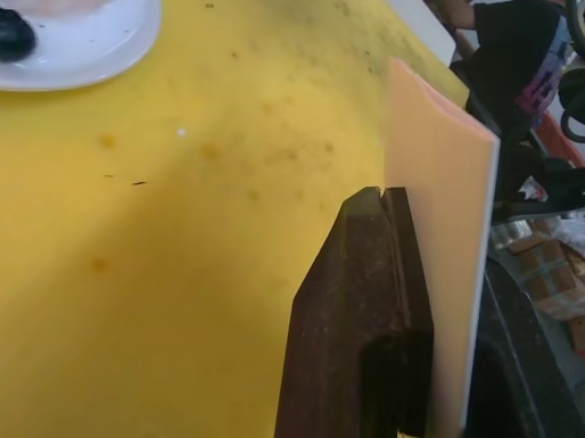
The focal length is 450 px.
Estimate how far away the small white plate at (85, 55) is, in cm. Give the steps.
Actual size ≈ 2.1 cm
Edge pixels: (65, 17), (100, 82)
Apparent size = √((100 - 65)² + (82 - 17)²) = 74 px
Distance = focal length · actual size / apparent size = 450 · 2.1 / 74 = 12.8 cm
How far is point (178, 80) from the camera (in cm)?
17.3
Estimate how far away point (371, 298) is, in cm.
6.1
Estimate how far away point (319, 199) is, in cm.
20.1
